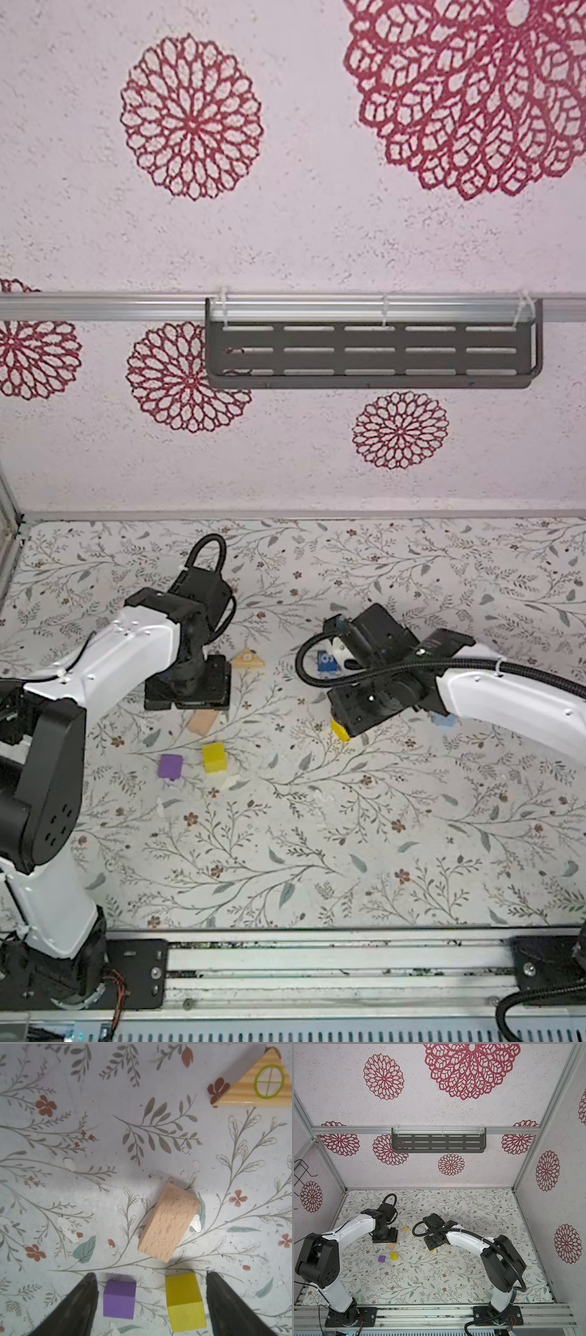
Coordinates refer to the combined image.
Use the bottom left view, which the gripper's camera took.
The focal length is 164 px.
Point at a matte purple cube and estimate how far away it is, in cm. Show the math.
Position in the image: (119, 1299)
Edge pixels: (103, 1297), (135, 1301)
Size in the image = sqrt((135 - 103)^2 + (1301 - 1297)^2) = 32 px
True size ≈ 3.0 cm
Distance from the camera = focal length * true size / size in the image = 164 * 3.0 / 32 = 15.4 cm
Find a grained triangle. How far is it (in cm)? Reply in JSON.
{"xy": [260, 1086], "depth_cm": 10.4}
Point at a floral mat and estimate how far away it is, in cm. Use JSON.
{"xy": [9, 1170], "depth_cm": 13.8}
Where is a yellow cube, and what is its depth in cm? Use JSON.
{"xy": [184, 1299], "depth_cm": 13.9}
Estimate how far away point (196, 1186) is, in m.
0.138
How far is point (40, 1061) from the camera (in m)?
0.115
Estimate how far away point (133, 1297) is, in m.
0.154
